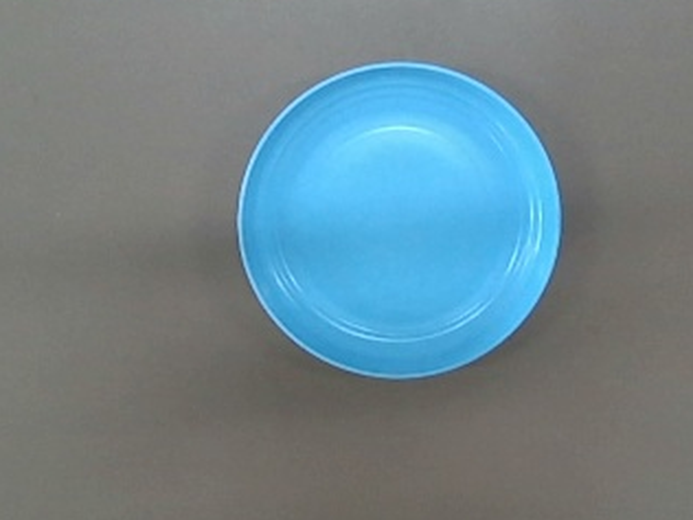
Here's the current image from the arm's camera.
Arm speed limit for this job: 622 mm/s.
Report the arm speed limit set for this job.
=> 622 mm/s
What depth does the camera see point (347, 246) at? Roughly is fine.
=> 54 cm.
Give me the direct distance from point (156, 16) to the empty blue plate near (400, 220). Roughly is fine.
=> 19 cm.
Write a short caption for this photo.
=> Empty blue plate on a grey surface
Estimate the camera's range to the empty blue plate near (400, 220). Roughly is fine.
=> 54 cm.
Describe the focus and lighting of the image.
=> Slightly soft focus, dim and uneven lighting
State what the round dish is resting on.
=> The round dish is resting on a plain grey-brown surface.
